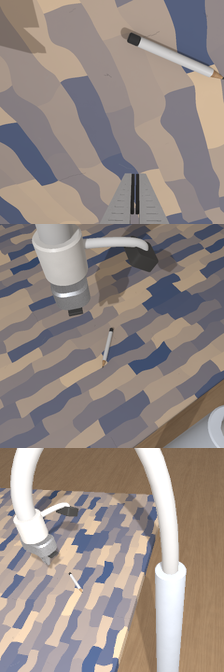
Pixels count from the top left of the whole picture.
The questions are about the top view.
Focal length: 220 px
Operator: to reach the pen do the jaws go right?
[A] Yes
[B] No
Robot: A
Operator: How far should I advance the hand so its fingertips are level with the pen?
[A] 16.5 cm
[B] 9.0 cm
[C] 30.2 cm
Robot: B
